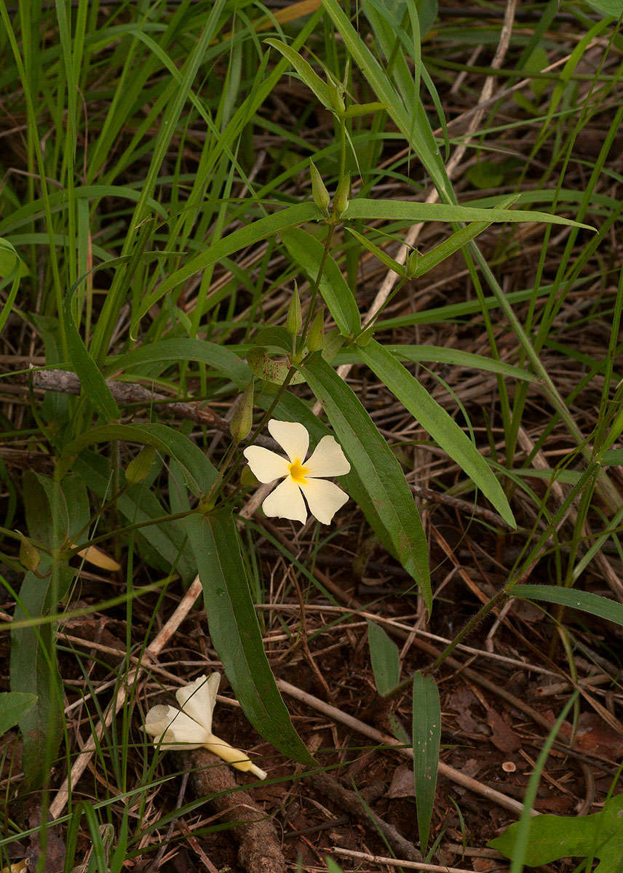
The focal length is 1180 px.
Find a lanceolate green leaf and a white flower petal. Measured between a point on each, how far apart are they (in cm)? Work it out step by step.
Lanceolate green leaf: at (373, 468), depth ≈ 42.4 cm
White flower petal: at (174, 728), depth ≈ 43.1 cm
Gap in the image plane ≈ 12.0 cm
Depth gap = 43.1 − 42.4 = 0.7 cm
Total distance = √(gap in the image plane² + depth gap²) = √(12.0² + 0.7²) = 12.0 cm
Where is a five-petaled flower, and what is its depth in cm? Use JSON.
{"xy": [195, 724], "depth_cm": 43.8}
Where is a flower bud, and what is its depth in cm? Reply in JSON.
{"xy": [243, 415], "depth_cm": 41.6}
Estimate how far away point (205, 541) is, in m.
0.429
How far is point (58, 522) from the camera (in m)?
0.452
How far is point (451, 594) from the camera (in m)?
0.532
